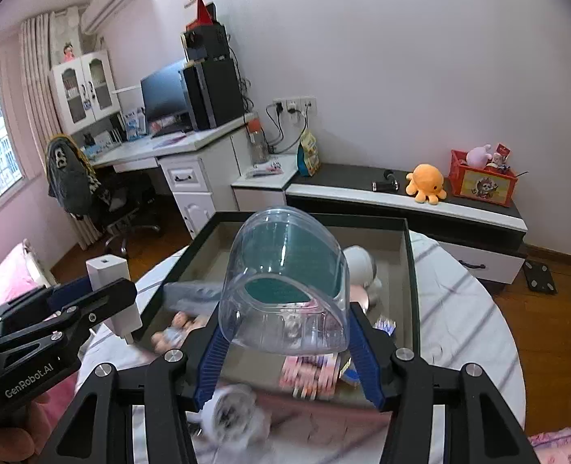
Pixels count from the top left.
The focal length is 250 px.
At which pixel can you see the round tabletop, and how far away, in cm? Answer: I can't answer that: there isn't a round tabletop in the photo.
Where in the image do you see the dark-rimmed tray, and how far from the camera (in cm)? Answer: (412,275), 23.1 centimeters
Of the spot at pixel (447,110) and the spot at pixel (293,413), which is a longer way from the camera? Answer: The spot at pixel (447,110)
